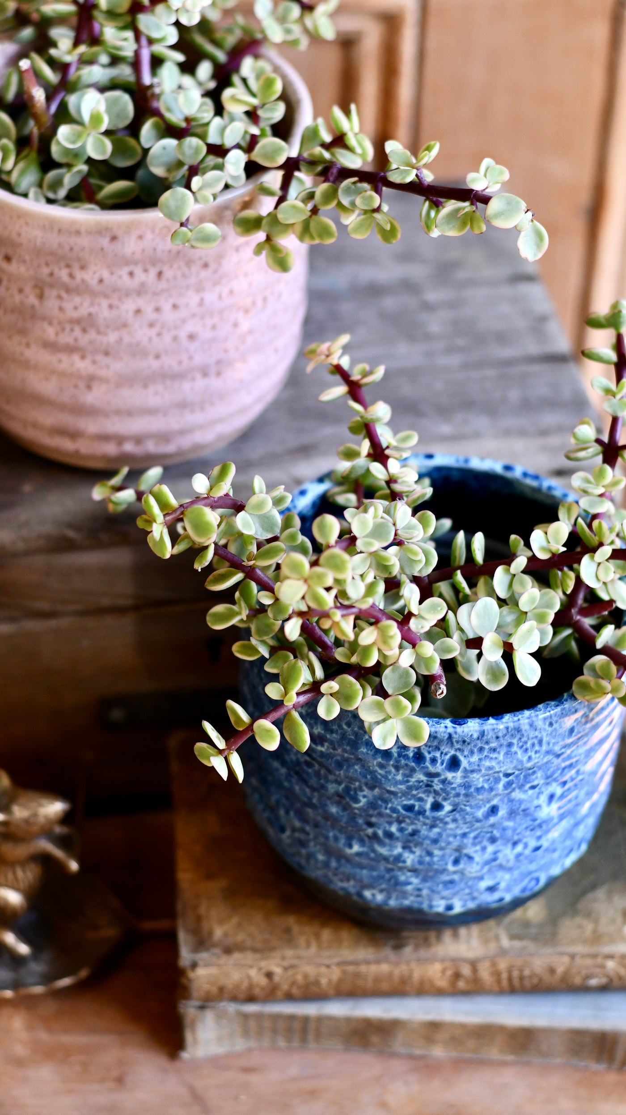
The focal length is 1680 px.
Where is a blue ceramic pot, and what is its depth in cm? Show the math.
Position in the image: (442, 786)
Endpoints: (389, 923), (532, 475)
Apparent size = √((532 - 389)² + (923 - 475)²) = 470 px
Real size ≈ 16.0 cm
Depth = focal length · real size / apparent size = 1680 · 16.0 / 470 = 57.2 cm
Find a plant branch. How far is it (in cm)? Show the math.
Position in the image: (285, 709)
Endpoints: (222, 751), (361, 667)
Apparent size = √((361 - 222)² + (751 - 667)²) = 162 px
Real size ≈ 5.0 cm
Depth = focal length · real size / apparent size = 1680 · 5.0 / 162 = 51.9 cm
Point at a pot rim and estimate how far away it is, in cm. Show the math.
Position in the image: (500, 470)
Endpoints: (425, 453), (545, 714)
Apparent size = √((545 - 425)² + (714 - 453)²) = 287 px
Real size ≈ 10.4 cm
Depth = focal length · real size / apparent size = 1680 · 10.4 / 287 = 60.9 cm
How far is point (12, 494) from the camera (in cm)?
67.6
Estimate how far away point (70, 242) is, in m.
0.577
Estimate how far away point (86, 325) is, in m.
0.599
